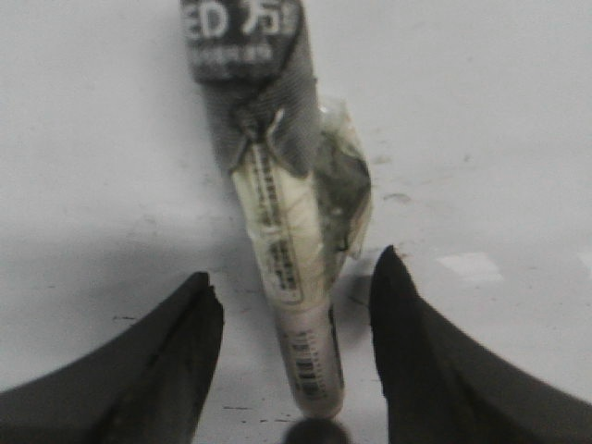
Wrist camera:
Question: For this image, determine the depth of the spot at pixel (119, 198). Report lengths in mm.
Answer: Close to 120 mm.

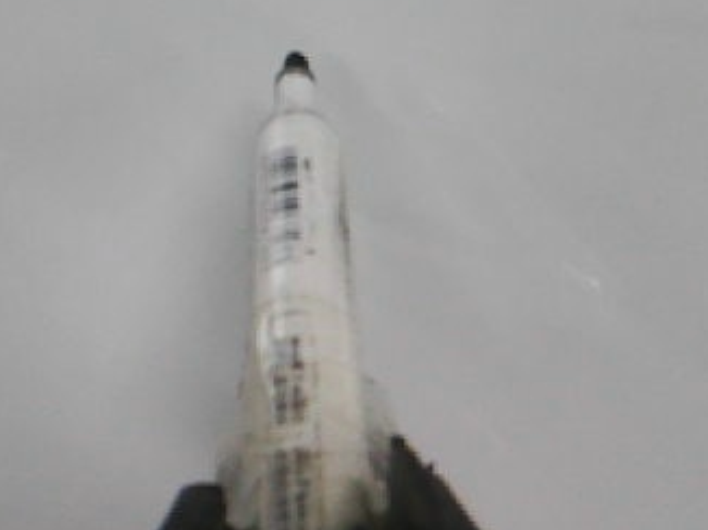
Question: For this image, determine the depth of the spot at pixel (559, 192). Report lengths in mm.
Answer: Close to 200 mm.

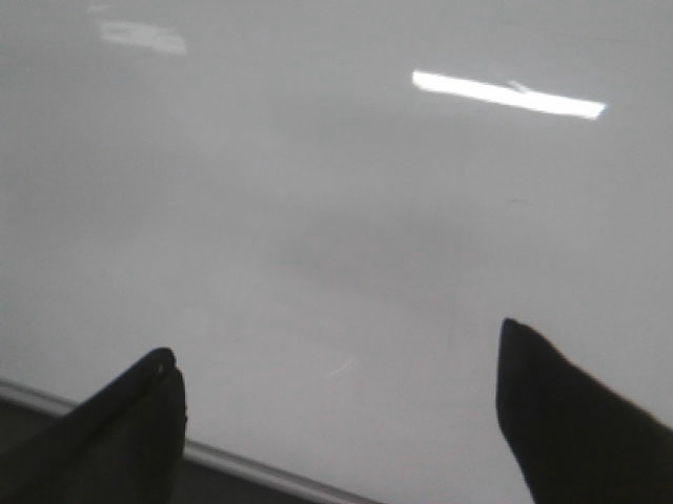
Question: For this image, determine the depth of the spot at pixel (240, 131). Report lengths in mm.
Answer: Close to 345 mm.

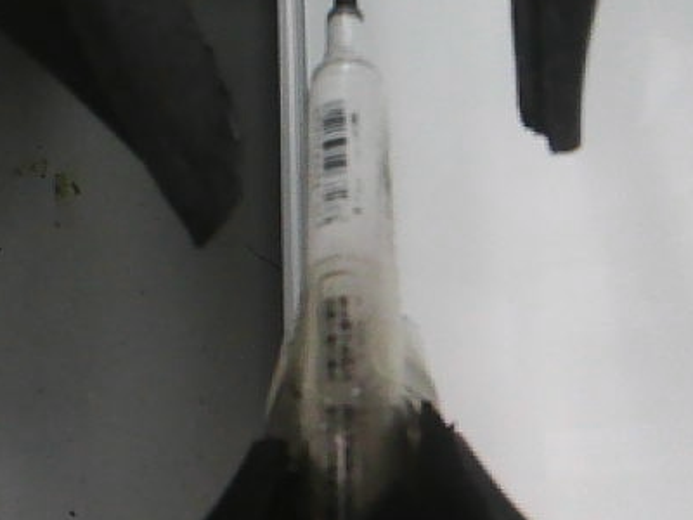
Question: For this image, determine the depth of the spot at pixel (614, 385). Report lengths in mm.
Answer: Close to 319 mm.

